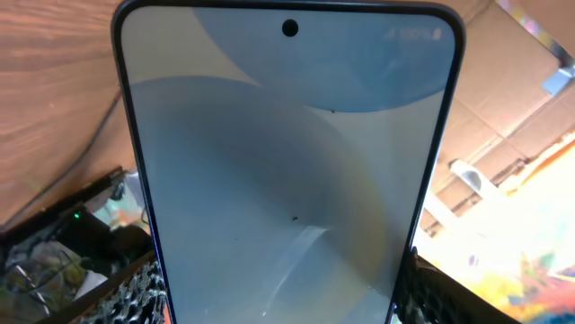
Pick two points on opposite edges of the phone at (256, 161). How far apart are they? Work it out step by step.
Actual size ≈ 7.3 cm
Edges: (137, 161), (433, 161)
Size in the image = 433 - 137 = 296 px
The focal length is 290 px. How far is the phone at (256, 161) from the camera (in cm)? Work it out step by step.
Depth = focal length × actual size / size in the image = 290 × 7.3 / 296 = 7.2 cm
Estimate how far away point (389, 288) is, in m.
0.088
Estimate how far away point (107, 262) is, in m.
0.456
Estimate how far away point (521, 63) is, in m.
0.752
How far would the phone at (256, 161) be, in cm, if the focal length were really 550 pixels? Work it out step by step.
Depth = focal length × actual size / size in the image = 550 × 7.3 / 296 = 13.6 cm
